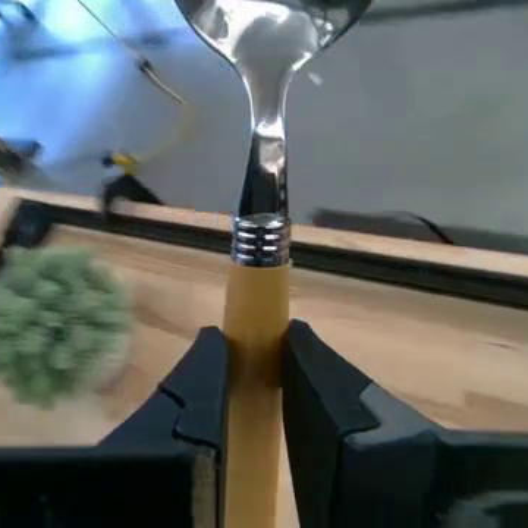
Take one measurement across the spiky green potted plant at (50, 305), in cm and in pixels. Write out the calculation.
Actual size ≈ 14.4 cm
Edge pixels: (50, 248), (50, 405)
Apparent size = 405 - 248 = 157 px
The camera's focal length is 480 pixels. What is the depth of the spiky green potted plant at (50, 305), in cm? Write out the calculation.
Distance from the camera = focal length * actual size / apparent size = 480 * 14.4 / 157 = 44.0 cm
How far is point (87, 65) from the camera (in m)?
2.495
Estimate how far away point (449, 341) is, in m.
0.370
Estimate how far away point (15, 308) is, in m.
0.412
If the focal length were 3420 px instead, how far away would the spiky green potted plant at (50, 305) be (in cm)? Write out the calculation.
Distance from the camera = focal length * actual size / apparent size = 3420 * 14.4 / 157 = 313.7 cm
